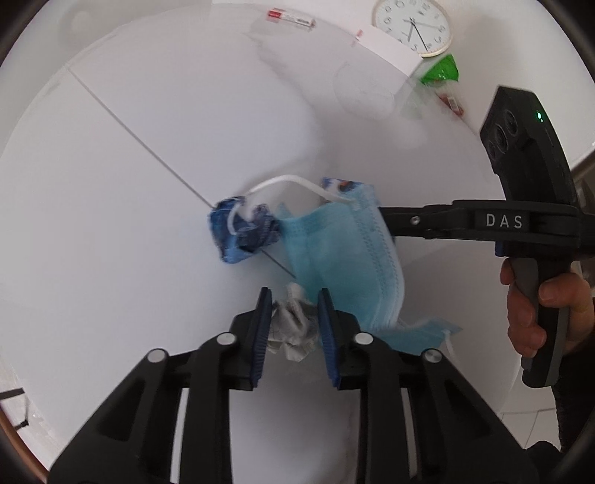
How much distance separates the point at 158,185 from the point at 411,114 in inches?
17.40

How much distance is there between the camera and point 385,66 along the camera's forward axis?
45.7 centimetres

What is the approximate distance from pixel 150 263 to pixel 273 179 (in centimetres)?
11.6

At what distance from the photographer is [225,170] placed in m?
0.175

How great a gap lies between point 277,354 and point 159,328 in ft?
0.259

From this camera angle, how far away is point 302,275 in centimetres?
14.9

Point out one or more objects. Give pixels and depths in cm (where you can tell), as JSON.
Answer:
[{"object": "crumpled blue wrapper", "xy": [242, 232], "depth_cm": 13.3}, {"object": "light blue face mask", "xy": [345, 253], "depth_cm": 13.5}, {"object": "wall clock", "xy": [413, 24]}, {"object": "white table", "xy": [130, 185], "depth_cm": 14.3}, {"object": "crumpled grey-white paper wad", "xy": [292, 329], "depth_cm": 11.3}]

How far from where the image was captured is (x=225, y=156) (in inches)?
7.07

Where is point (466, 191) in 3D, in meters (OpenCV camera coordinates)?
(0.305, -0.091, 0.317)

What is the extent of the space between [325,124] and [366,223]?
0.540 ft

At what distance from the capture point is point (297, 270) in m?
0.150

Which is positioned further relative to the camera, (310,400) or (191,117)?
(191,117)

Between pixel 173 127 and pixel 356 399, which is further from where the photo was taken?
pixel 173 127

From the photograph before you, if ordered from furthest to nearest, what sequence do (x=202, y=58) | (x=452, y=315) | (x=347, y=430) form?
(x=202, y=58) > (x=452, y=315) > (x=347, y=430)

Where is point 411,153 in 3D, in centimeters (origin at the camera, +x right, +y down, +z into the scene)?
(16.9, -13.0, 28.3)

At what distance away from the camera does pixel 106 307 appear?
110 mm

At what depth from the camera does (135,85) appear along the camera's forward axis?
180mm

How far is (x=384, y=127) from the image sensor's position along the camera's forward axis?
0.285m
